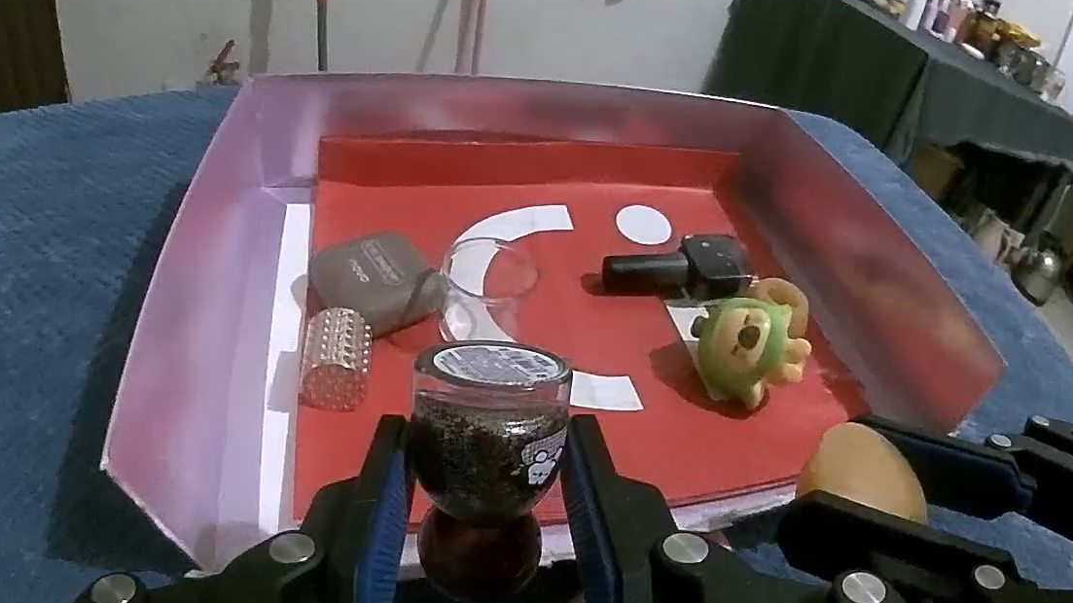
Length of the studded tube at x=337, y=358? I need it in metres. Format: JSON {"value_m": 0.038}
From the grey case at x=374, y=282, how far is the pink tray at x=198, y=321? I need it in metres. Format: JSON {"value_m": 0.076}
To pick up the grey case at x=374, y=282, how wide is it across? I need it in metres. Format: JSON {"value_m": 0.052}
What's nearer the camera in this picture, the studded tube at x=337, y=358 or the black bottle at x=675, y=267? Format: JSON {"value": "studded tube"}
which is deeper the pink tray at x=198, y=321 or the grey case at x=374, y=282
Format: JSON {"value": "grey case"}
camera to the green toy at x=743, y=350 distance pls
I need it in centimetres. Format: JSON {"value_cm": 22.8}
